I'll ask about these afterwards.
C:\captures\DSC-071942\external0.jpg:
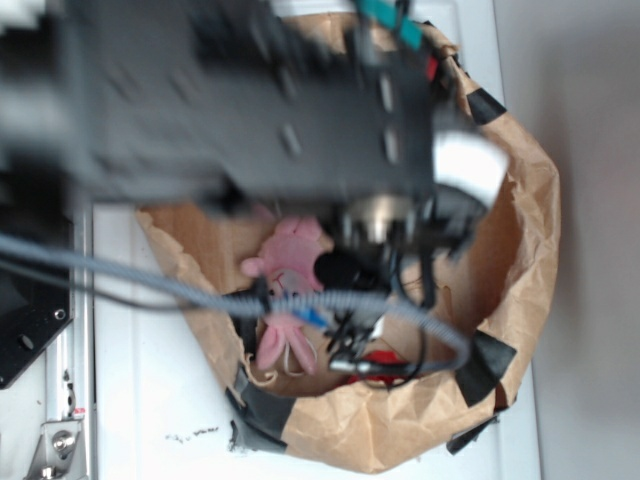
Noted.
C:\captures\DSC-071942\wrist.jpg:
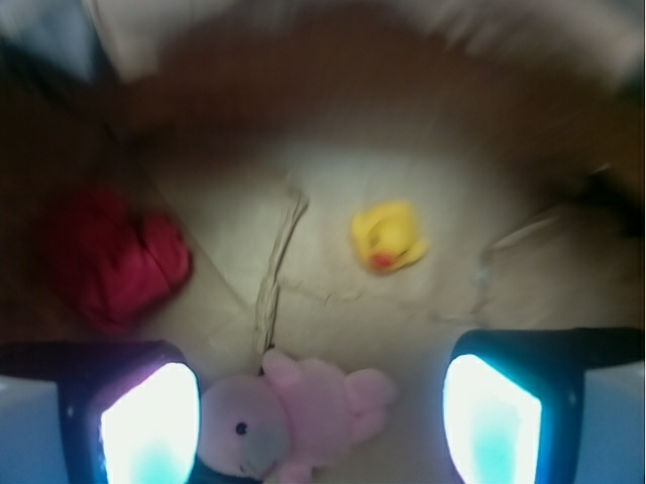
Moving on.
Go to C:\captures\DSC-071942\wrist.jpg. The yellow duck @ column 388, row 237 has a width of 3.2 cm.
